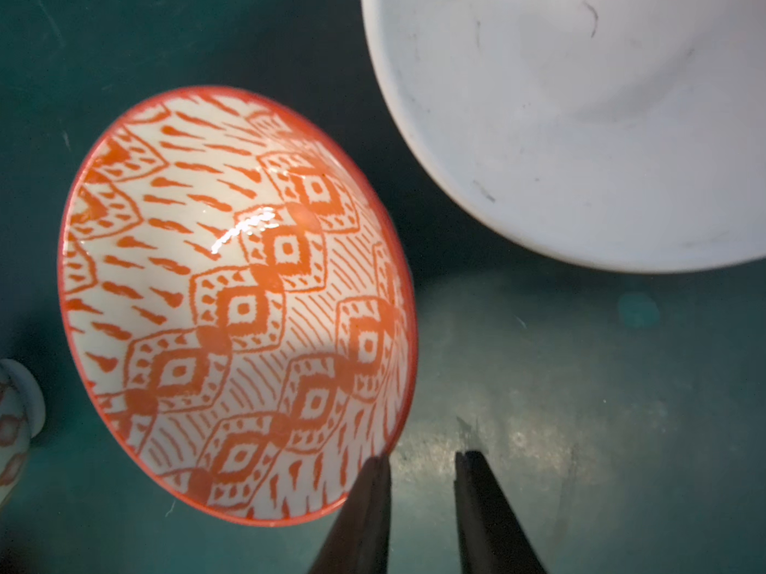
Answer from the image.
how should the end effector move to reach the cream-white bowl at (x=656, y=103), relative to itself
right: 6.5 cm / up: 8.2 cm / forward: 5.4 cm
